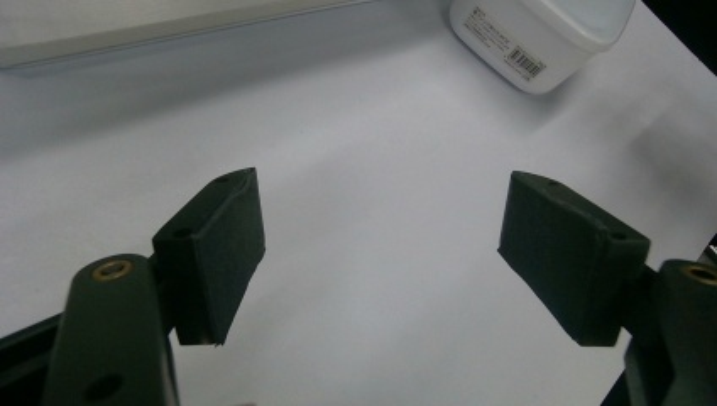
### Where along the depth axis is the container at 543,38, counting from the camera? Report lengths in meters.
About 0.242 meters

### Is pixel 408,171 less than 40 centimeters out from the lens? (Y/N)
Y

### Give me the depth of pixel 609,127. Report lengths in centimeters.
About 31.9 centimeters

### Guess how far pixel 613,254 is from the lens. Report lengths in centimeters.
About 7.2 centimeters

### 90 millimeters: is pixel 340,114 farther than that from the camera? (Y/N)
Y

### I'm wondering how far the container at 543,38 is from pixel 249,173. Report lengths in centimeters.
About 23.3 centimeters

